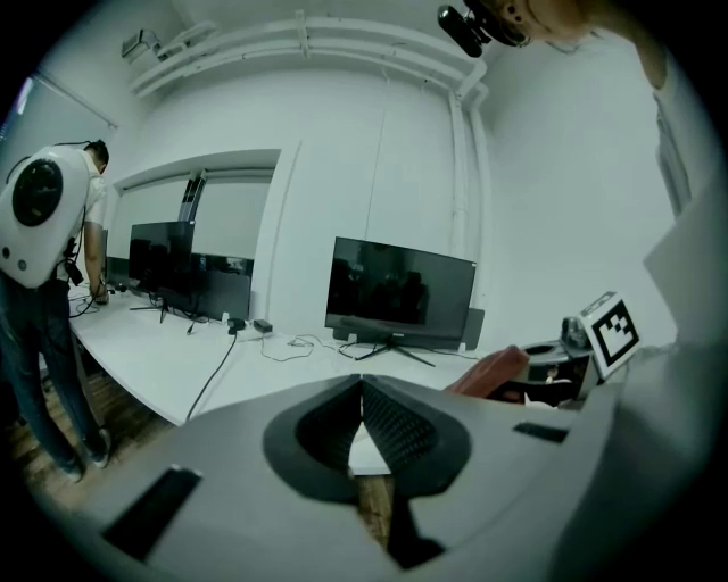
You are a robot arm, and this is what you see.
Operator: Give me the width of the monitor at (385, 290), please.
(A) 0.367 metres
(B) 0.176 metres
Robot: (A)
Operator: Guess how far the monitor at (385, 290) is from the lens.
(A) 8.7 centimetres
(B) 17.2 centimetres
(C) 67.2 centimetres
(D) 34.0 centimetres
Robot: (C)
